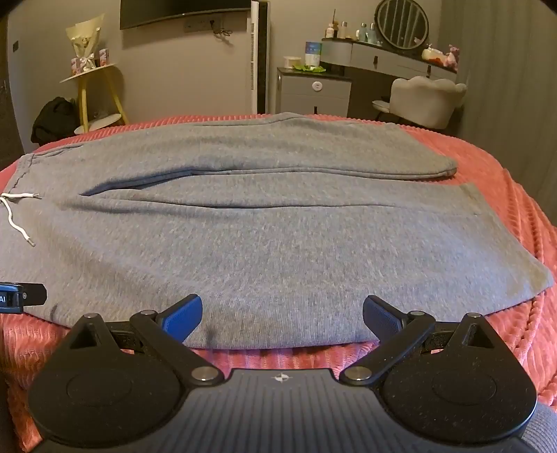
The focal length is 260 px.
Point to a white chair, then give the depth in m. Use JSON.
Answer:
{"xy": [428, 97], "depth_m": 1.045}

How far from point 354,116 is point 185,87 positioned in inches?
47.58

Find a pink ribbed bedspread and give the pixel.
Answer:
(515,216)

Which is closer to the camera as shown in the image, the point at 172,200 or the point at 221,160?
the point at 172,200

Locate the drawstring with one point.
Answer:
(21, 230)

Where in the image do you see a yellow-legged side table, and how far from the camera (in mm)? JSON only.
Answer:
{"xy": [84, 104], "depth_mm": 1157}

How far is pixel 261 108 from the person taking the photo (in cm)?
146.6

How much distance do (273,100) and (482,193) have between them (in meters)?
1.398

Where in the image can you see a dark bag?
(56, 118)

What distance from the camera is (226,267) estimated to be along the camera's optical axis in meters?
0.255

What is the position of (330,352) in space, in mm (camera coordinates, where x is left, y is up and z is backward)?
(-37, -88, -191)

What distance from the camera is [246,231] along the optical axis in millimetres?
292

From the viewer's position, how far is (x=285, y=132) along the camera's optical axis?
0.494 m

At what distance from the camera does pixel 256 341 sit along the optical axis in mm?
184

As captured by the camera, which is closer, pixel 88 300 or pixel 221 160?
pixel 88 300

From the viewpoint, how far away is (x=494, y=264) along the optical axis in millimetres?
263

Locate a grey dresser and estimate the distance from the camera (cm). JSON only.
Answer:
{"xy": [313, 91], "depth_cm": 125.3}

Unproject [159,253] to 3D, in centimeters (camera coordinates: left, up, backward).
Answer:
(13.3, -1.4, -26.0)

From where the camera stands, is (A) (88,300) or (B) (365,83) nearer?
(A) (88,300)

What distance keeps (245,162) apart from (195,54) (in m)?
1.671

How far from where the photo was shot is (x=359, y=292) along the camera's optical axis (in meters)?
0.226

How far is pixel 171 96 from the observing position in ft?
5.224

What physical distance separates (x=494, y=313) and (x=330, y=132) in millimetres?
455
